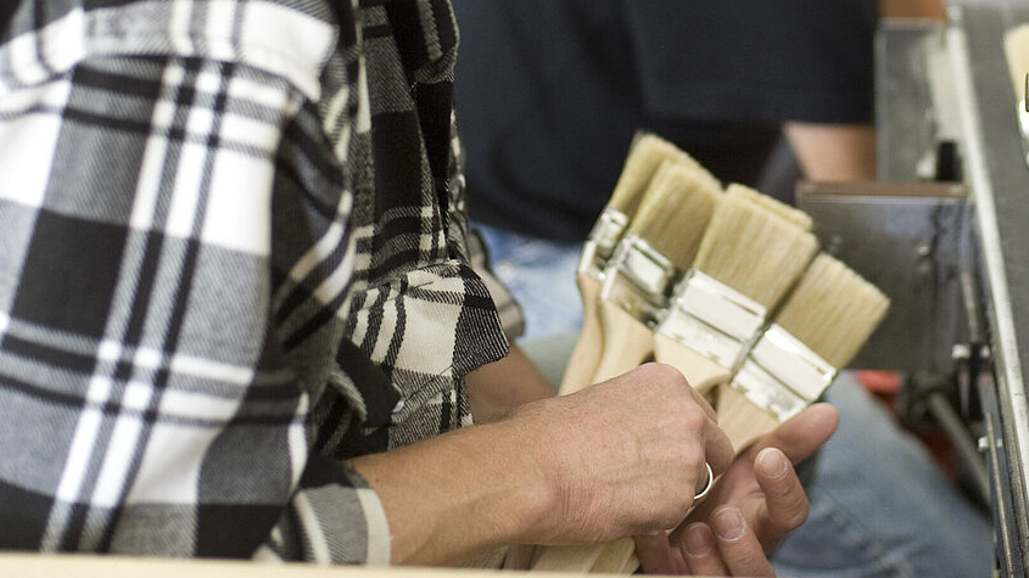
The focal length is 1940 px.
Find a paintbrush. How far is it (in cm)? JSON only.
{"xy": [608, 246], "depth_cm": 108.1}
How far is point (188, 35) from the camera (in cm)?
66.5
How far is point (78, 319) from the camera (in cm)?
66.7
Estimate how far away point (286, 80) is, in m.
0.674
